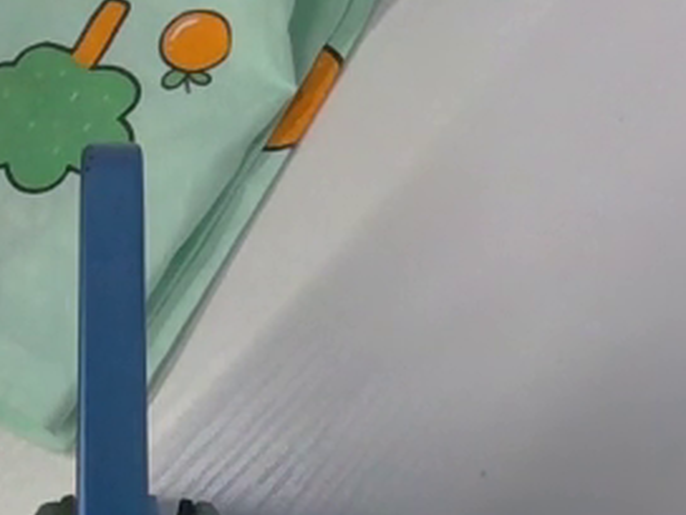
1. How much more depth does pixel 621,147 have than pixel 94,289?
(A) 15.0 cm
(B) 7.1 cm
A
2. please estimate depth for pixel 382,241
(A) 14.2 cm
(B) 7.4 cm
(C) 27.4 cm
C
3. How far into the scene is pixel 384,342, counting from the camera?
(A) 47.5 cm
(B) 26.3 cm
B
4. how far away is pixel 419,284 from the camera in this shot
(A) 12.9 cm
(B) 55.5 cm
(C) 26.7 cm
C
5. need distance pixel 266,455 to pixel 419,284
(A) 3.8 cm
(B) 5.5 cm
B
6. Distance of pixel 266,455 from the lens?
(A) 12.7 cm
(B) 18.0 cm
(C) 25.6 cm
C
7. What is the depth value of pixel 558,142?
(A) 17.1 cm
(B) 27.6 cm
B
